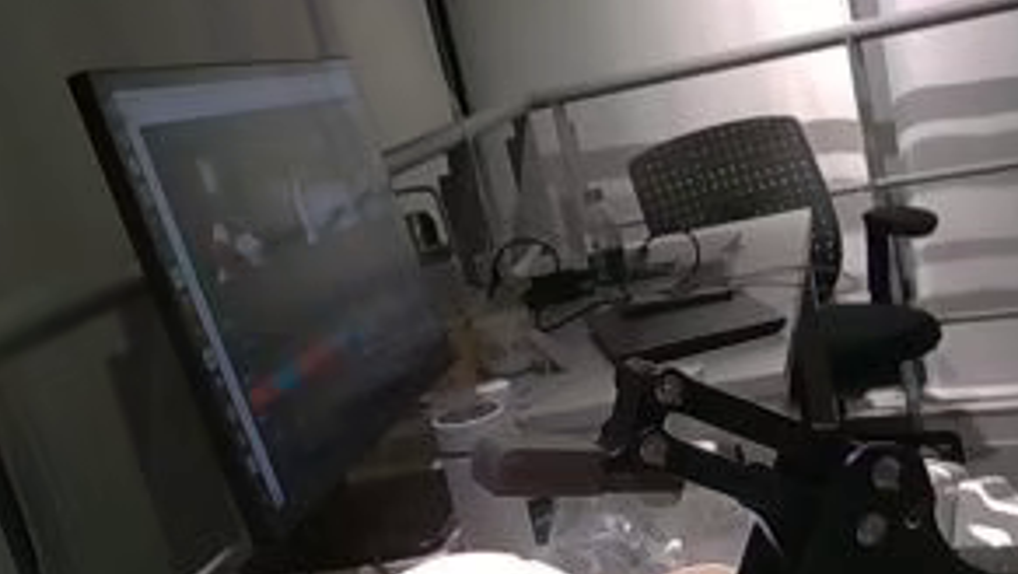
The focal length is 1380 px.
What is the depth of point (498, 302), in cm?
222.4
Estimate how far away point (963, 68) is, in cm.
312.0
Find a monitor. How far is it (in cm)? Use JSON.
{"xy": [250, 183], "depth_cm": 120.9}
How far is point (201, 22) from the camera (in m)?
2.151
